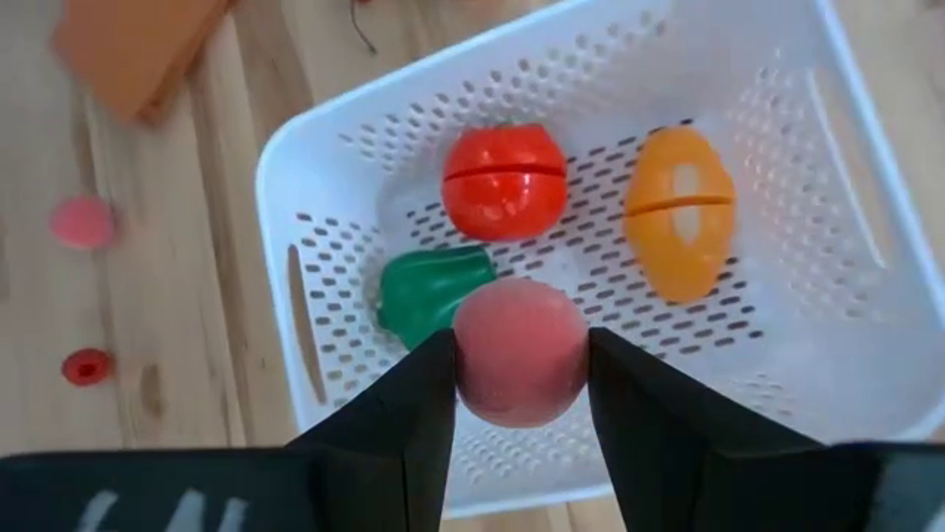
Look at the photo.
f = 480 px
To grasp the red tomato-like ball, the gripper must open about 2.0 in.
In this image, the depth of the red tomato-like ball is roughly 7.5 in.
